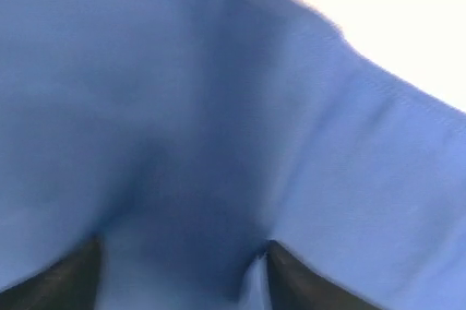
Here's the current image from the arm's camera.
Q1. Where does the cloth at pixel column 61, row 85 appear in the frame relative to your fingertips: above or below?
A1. The cloth at pixel column 61, row 85 appears above the fingertips in the frame.

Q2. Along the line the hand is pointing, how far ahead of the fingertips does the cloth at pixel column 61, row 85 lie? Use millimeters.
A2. That'd be 27 mm.

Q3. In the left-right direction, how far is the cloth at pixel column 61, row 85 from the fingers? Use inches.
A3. It's 1.4 in left.

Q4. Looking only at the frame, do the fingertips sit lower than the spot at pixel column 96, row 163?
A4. Yes.

